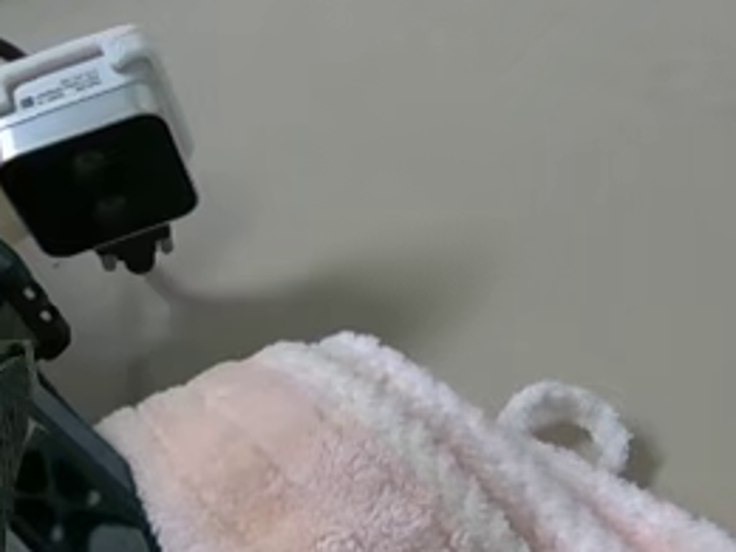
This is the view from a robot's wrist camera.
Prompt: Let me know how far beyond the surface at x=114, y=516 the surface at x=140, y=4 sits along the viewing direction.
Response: Approx. 0.264 m

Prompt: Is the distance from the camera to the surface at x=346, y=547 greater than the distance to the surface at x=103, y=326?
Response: No

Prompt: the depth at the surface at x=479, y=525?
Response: Approx. 0.182 m

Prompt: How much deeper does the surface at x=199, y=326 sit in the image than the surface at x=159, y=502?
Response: Approx. 0.110 m

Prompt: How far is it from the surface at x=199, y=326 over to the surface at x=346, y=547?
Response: Approx. 0.142 m

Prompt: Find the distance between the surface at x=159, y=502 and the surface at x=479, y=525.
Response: Approx. 0.057 m

